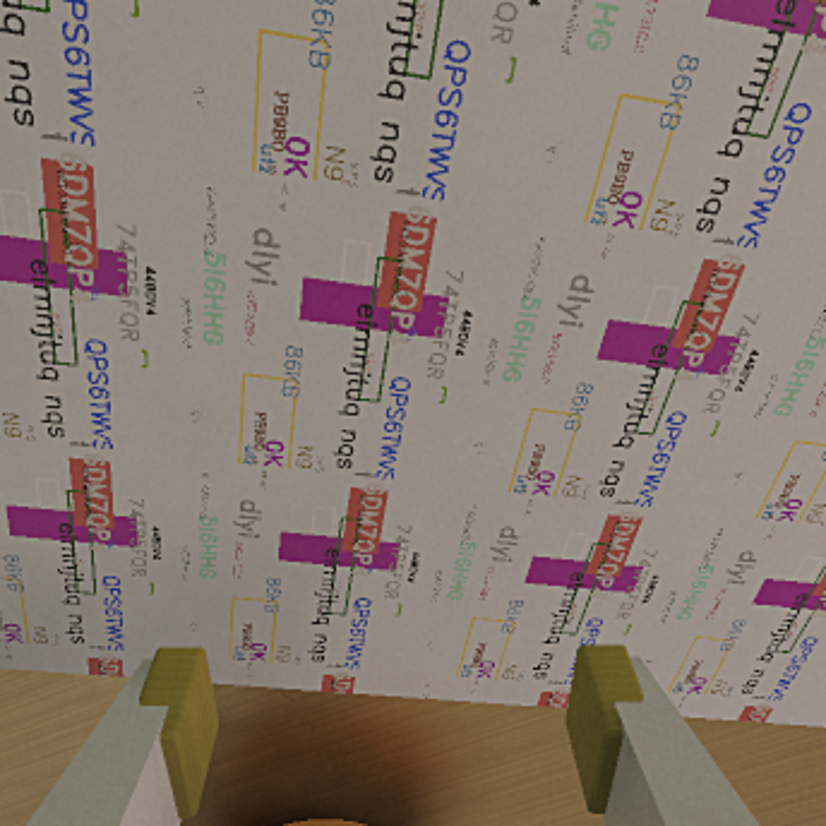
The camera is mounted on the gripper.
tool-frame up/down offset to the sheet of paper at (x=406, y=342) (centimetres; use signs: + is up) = 3.2
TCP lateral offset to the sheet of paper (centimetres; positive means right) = 0.3
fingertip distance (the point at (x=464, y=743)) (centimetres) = 10.5
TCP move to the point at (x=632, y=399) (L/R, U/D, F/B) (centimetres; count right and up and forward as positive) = (4.8, 1.9, 5.6)
